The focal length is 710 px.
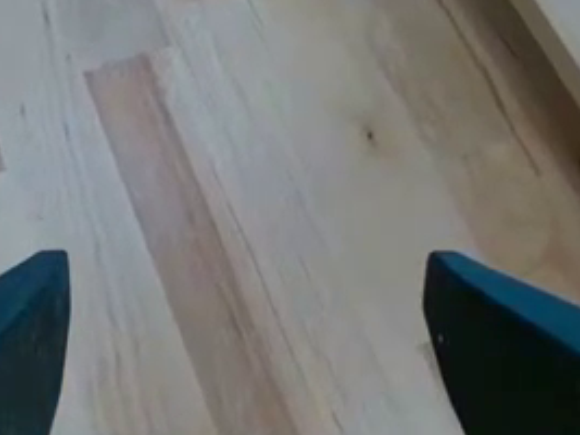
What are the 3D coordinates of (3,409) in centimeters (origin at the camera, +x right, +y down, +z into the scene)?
(-3.2, 2.1, 7.6)

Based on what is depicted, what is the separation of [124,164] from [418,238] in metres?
0.128

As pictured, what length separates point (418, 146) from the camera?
1.063 ft

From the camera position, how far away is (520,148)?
0.335 m

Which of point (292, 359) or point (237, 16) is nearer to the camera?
point (292, 359)

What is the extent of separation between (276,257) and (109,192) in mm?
74

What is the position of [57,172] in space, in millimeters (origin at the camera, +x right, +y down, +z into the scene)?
(-97, -18, 283)

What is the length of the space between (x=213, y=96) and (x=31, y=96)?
80 millimetres

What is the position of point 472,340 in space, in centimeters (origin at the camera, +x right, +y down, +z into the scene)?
(2.3, 1.6, 9.7)

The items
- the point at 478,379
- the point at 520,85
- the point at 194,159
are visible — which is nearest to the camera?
the point at 478,379

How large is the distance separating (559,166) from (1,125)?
0.249 meters

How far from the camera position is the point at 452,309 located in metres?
0.102

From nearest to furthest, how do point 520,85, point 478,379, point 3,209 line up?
point 478,379
point 3,209
point 520,85

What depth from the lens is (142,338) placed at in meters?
0.272

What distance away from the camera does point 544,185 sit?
33.2cm

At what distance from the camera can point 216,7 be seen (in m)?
0.324

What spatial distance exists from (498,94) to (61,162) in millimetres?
203

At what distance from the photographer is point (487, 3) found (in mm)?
357

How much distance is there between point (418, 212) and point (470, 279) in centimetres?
21.9

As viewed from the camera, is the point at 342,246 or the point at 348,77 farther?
the point at 348,77

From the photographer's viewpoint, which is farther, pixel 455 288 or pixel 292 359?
pixel 292 359

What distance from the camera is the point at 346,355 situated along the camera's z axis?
0.288 meters

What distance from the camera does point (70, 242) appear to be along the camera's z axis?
0.276 metres
